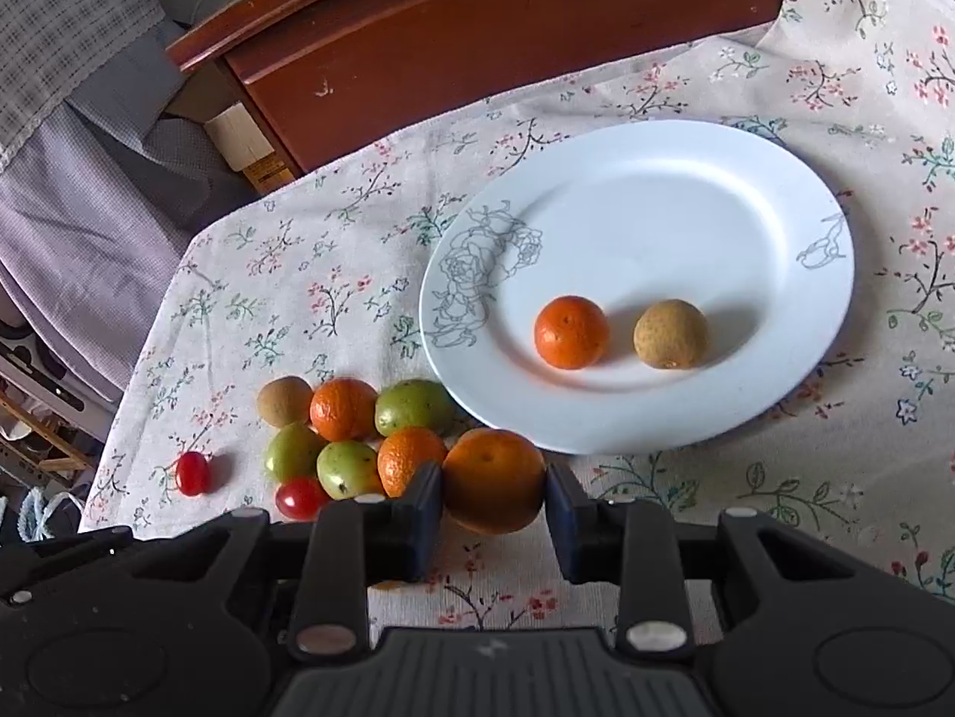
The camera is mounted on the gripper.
[INFO] the orange at x=571, y=327 - width: 30 millimeters
[INFO] the plate-the orange at x=571, y=327 closer to camera: the orange
[INFO] distance from camera to the green fruit at x=412, y=401: 230 millimeters
[INFO] line length the orange at x=571, y=327 to the green fruit at x=412, y=401: 72 millimeters
